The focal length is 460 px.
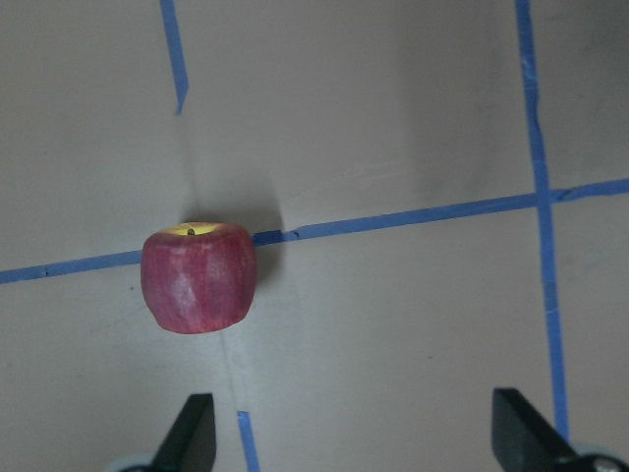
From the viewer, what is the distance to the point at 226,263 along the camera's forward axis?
28.5 cm

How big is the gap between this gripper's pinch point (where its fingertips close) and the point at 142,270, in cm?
17.8

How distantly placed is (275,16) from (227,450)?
335 millimetres

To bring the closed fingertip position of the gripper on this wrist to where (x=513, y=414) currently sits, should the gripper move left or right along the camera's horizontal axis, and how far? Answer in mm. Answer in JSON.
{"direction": "right", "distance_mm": 44}

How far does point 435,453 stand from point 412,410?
0.042 meters

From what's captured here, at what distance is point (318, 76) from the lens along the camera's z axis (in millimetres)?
320

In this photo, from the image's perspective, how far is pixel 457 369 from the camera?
1.144 ft

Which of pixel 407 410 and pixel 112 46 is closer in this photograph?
pixel 112 46

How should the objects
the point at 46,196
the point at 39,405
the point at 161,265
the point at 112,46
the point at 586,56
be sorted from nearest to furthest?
the point at 161,265, the point at 586,56, the point at 112,46, the point at 46,196, the point at 39,405

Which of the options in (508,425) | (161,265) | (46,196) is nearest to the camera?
(508,425)

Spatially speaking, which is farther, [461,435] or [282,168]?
[461,435]

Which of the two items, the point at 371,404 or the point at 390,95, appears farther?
the point at 371,404

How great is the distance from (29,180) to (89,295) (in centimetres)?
9.8

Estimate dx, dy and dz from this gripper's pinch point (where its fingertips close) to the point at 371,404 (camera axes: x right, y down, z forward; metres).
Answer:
(0.032, 0.074, 0.198)

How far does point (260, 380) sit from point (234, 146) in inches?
7.16

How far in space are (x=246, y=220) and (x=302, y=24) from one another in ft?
0.471

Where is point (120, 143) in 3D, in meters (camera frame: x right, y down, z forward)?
(-0.145, -0.069, 0.338)

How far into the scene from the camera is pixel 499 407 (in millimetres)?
139

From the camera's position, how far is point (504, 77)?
1.024 feet

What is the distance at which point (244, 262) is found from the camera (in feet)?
0.975

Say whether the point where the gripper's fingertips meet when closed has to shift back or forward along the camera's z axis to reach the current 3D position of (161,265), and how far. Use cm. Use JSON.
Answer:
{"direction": "forward", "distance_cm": 11.7}

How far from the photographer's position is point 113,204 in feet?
1.134

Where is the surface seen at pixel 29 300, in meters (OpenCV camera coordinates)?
(-0.229, 0.051, 0.363)

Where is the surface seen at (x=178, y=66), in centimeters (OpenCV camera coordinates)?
(-9.8, -12.1, 32.6)

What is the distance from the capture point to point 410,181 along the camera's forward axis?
0.328 meters

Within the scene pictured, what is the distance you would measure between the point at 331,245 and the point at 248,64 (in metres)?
0.142

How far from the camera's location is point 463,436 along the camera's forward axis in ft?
1.172
